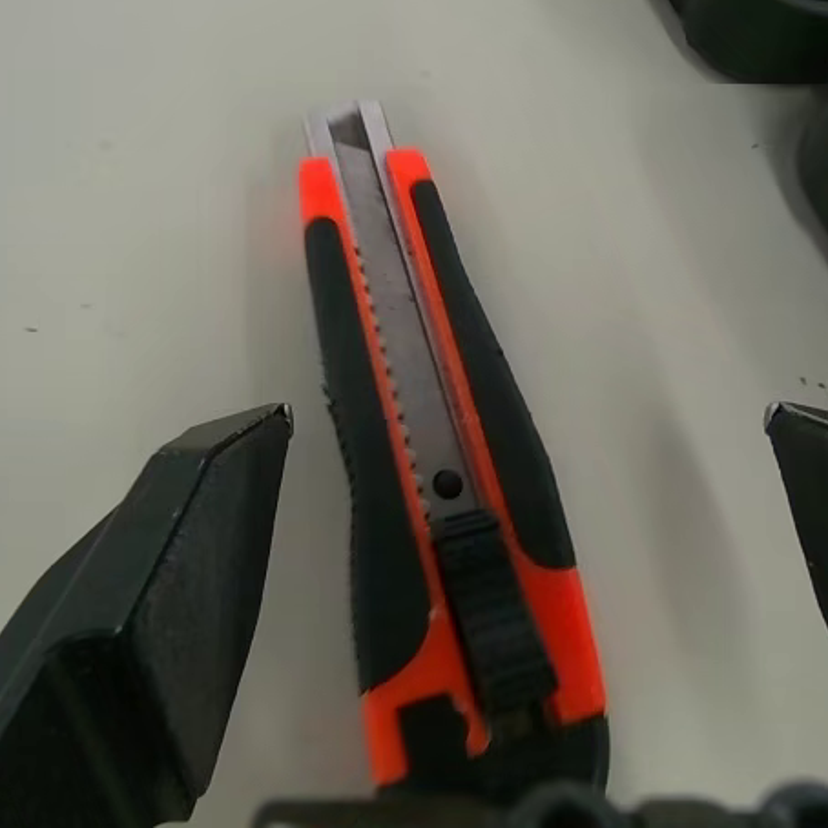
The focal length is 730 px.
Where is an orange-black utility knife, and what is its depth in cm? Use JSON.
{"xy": [476, 646], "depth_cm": 9.9}
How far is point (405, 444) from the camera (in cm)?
11.7
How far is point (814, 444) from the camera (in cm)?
9.2
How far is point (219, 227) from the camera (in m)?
0.15
